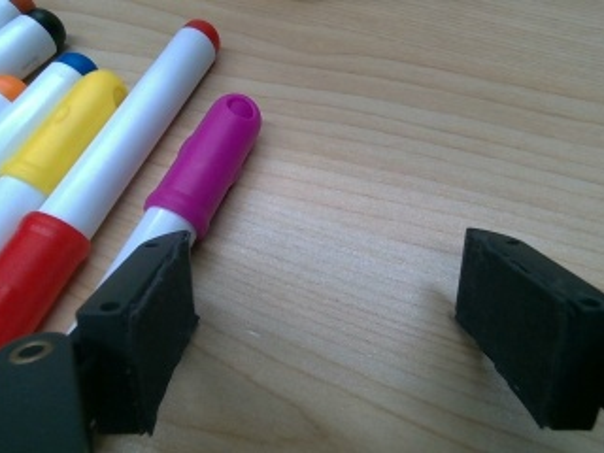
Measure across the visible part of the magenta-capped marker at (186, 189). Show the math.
True size ≈ 1.6 cm
Edge pixels: (165, 177), (216, 206)
Size in pixels = sqrt((216 - 165)^2 + (206 - 177)^2) = 59 px
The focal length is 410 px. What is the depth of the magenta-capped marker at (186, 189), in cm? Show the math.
Depth = focal length * true size / size in pixels = 410 * 1.6 / 59 = 11.1 cm
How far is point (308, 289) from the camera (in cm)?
10.9
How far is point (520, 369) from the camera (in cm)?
7.1
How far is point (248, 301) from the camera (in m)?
0.11
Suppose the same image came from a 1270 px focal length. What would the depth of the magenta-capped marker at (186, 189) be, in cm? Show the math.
Depth = focal length * true size / size in pixels = 1270 * 1.6 / 59 = 34.4 cm
